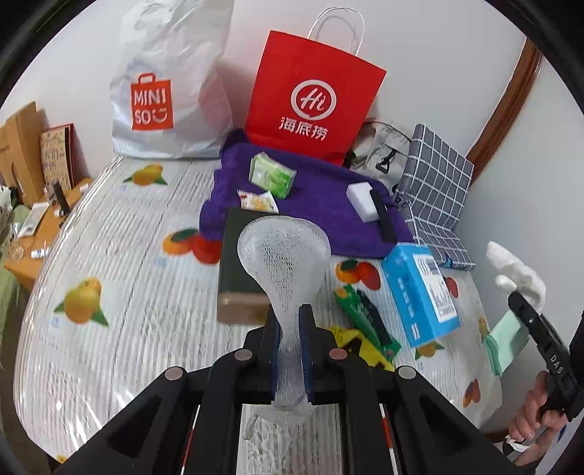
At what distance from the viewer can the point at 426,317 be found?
0.258 metres

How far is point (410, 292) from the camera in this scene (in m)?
0.292

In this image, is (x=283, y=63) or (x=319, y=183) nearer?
(x=283, y=63)

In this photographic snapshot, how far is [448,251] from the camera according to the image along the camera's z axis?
0.428m

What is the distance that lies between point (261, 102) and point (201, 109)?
0.124 metres

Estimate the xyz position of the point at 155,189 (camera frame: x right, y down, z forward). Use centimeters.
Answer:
(-21.7, -10.5, 31.0)

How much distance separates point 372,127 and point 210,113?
34.5cm

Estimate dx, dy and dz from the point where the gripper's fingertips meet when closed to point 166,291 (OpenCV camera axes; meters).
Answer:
(-0.141, 0.008, 0.101)

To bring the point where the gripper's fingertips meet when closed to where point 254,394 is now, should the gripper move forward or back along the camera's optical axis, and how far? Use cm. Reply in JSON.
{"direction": "back", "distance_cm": 6.8}

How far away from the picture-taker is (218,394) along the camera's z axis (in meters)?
0.054

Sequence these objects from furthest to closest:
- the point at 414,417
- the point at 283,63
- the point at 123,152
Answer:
1. the point at 123,152
2. the point at 283,63
3. the point at 414,417

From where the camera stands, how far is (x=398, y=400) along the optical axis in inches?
2.14

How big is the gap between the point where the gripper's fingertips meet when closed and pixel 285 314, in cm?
1.8

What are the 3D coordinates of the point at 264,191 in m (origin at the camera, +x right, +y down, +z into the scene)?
(-0.042, -0.107, 0.371)

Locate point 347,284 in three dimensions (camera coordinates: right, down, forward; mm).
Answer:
(85, 44, 315)

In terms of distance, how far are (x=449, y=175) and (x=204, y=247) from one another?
1.887 ft

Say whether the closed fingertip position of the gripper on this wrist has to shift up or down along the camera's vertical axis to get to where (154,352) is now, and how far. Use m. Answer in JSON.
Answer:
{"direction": "down", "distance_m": 0.068}

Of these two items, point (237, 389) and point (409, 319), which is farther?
point (409, 319)

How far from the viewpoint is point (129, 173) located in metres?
0.313

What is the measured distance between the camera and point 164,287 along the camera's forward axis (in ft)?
0.762

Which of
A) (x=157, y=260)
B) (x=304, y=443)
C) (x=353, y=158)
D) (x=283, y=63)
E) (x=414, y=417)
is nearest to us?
(x=414, y=417)

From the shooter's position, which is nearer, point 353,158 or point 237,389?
point 237,389

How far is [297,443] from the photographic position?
0.173 metres

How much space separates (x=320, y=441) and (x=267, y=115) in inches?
20.27

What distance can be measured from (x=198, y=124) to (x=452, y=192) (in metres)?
0.607

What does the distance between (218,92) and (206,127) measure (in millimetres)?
68

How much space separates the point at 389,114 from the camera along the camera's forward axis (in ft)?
1.534
